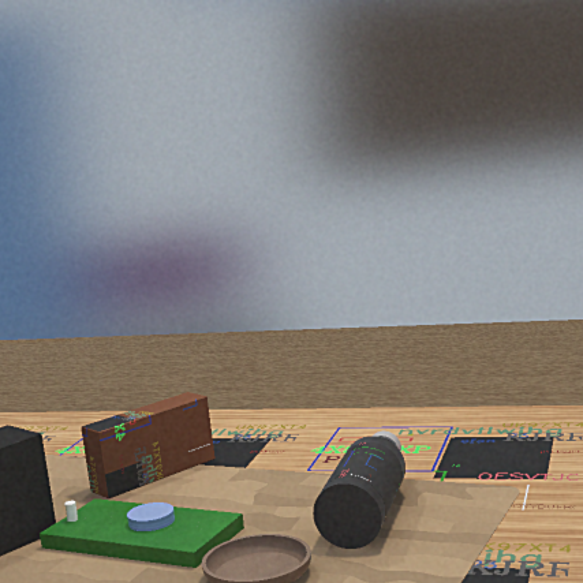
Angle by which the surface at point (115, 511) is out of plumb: 90 deg
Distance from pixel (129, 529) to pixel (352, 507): 19.4 centimeters
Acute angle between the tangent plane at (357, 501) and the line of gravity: 0 deg
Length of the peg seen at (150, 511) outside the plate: 0.9 centimeters
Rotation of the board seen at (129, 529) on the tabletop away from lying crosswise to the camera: 26 deg
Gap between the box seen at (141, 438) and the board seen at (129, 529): 3.0 centimeters
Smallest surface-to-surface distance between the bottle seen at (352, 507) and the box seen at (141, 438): 17.3 centimeters
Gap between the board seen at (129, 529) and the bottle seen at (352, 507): 7.3 centimeters
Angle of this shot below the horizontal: 11 deg
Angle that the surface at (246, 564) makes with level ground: 0 deg
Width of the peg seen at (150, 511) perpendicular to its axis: 3.9 centimeters
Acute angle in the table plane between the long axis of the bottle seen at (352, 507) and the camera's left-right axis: 75 deg
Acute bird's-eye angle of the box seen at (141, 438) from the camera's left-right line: 42 deg
